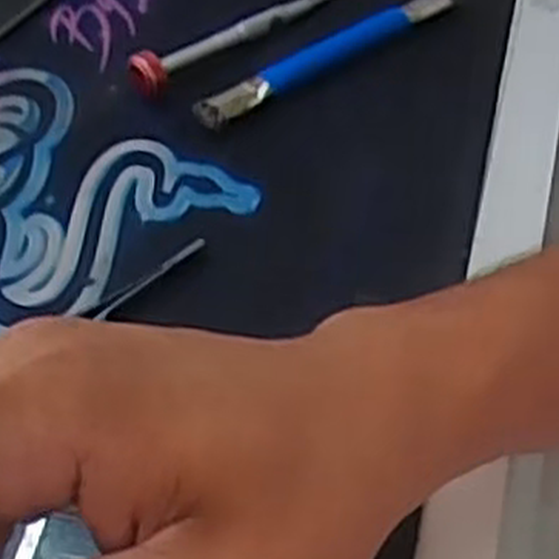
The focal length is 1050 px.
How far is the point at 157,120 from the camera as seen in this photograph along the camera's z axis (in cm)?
42.0

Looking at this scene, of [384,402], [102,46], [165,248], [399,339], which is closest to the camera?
[384,402]

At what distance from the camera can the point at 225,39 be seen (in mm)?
441

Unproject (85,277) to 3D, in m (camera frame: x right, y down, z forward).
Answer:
(-0.068, 0.000, 0.372)

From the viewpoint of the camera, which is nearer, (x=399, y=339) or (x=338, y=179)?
(x=399, y=339)

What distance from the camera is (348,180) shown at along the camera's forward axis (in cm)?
39.8

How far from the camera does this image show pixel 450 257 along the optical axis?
1.234 feet

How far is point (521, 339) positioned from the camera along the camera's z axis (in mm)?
252

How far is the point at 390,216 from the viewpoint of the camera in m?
0.390

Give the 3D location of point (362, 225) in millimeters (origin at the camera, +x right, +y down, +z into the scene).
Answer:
(30, -19, 387)

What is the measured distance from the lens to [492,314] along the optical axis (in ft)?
0.833

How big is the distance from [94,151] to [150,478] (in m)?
0.244

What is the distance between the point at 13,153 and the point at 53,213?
0.036 meters

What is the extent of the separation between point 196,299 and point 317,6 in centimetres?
17.1

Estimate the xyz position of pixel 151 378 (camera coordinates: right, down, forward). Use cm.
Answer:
(-2.4, 1.9, 19.7)

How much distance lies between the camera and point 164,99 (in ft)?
1.391

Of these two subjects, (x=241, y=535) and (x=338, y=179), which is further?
(x=338, y=179)

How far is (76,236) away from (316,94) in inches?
4.41

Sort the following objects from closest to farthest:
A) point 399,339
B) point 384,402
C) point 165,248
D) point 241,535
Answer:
point 241,535 < point 384,402 < point 399,339 < point 165,248

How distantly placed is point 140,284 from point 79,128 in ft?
0.296

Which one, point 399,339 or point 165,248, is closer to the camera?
point 399,339

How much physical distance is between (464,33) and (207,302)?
183 mm

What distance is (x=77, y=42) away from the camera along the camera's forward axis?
45.8cm
